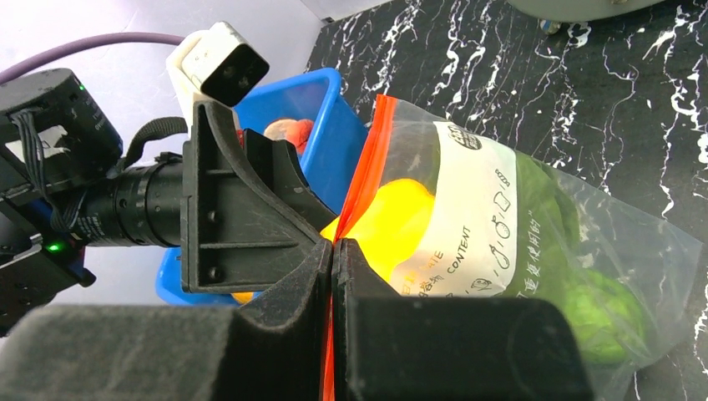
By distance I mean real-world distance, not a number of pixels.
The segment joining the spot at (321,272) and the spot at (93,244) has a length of 0.218 m.
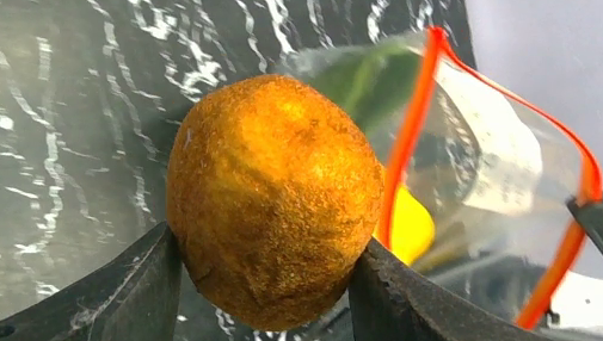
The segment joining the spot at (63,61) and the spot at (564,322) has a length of 0.553 m.
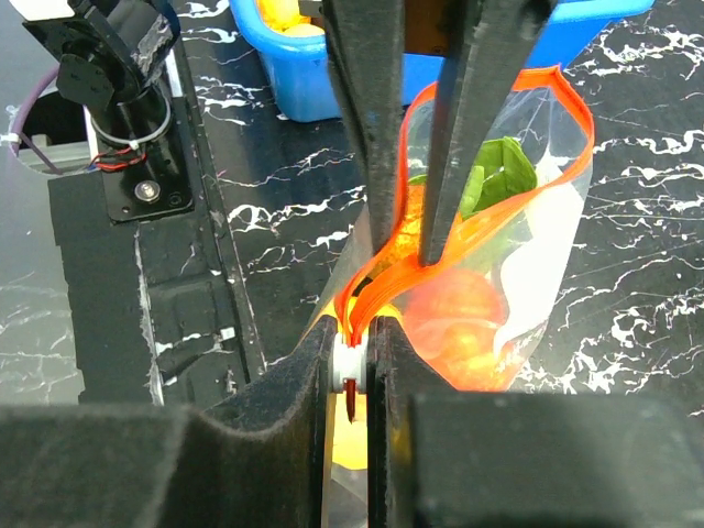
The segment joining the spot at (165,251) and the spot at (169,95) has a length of 0.162 m.
